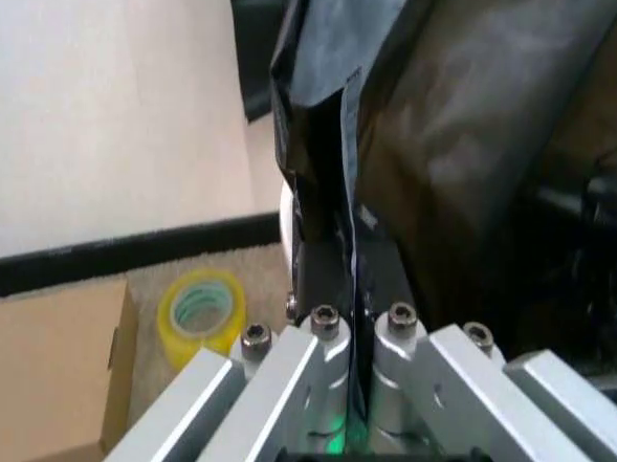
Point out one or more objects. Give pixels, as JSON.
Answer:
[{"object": "thin black film", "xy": [461, 134]}]

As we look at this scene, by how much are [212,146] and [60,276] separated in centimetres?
29.8

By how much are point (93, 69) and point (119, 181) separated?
0.126 metres

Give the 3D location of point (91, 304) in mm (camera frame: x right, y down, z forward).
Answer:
(-290, 74, 455)

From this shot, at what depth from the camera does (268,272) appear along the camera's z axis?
595mm

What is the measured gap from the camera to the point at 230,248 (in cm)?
61.8

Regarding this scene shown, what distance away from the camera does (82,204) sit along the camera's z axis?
0.519 metres

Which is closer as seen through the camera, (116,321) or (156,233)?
(116,321)

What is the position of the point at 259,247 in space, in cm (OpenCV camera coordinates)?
(-9.0, 2.3, 63.1)

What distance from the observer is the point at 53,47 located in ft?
1.387

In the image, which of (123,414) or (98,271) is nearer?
(123,414)

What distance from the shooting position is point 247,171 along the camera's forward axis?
0.566m

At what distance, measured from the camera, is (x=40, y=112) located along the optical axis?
45.0 centimetres

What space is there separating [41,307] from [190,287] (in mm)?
186

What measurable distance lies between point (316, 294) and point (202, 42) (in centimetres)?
44.2

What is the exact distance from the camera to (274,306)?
0.551m

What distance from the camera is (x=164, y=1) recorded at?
432mm
